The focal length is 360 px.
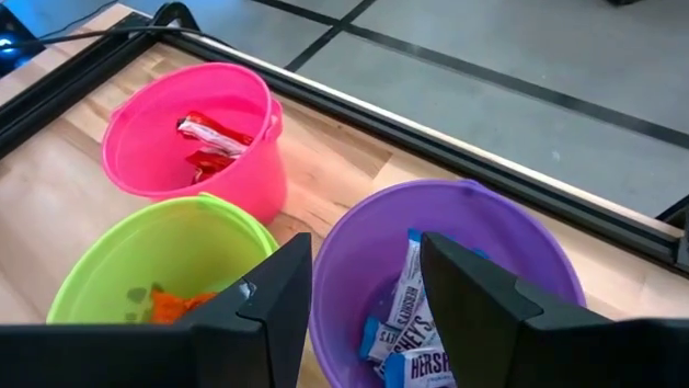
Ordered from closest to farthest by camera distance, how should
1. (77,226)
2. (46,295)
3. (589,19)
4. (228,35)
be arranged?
(46,295) < (77,226) < (589,19) < (228,35)

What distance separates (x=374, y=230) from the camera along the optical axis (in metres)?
0.253

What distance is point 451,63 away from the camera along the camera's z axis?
66.65 inches

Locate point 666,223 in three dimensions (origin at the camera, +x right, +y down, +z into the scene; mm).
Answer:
(283, 26, 313)

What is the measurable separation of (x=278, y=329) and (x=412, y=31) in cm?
203.7

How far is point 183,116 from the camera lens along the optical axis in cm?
35.6

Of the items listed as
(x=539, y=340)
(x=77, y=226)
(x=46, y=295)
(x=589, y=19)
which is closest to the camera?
(x=539, y=340)

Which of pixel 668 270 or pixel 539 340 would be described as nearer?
pixel 539 340

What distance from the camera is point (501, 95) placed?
153.9 centimetres

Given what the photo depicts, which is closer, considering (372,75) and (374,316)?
(374,316)

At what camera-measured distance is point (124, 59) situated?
548 mm

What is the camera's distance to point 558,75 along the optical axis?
156.1 centimetres

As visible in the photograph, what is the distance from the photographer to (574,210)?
0.313 metres

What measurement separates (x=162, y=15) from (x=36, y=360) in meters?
0.655

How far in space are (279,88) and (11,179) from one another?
36.5 cm

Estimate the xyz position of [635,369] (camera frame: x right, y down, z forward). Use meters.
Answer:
(0.033, 0.020, 0.041)

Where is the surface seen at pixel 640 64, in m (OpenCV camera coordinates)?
(1.273, -0.558, 1.527)

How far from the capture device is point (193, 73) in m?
0.333

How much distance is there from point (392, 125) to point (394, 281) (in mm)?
169

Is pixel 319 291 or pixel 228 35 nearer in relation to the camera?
pixel 319 291

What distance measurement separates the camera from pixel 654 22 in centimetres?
164.7

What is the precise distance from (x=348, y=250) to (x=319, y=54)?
71.03 inches

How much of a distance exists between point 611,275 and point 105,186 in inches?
20.83
